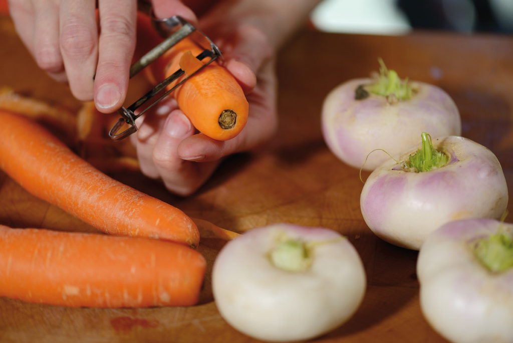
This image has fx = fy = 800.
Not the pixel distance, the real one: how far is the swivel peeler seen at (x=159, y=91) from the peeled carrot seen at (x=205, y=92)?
~34 millimetres
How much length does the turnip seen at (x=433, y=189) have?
It comes to about 75 millimetres.
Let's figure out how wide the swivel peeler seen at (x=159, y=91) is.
28 millimetres, roughly.
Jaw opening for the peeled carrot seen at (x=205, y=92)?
33 millimetres or so.
